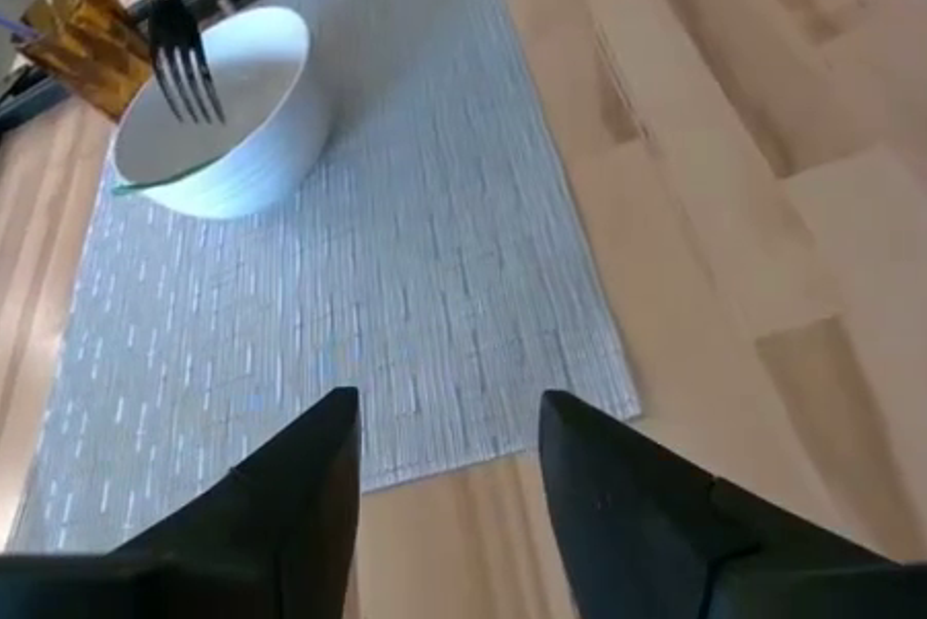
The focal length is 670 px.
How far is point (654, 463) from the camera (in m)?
0.079
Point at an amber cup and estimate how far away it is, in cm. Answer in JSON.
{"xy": [91, 46], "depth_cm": 54.0}
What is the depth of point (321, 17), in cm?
57.4
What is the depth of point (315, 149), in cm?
42.3
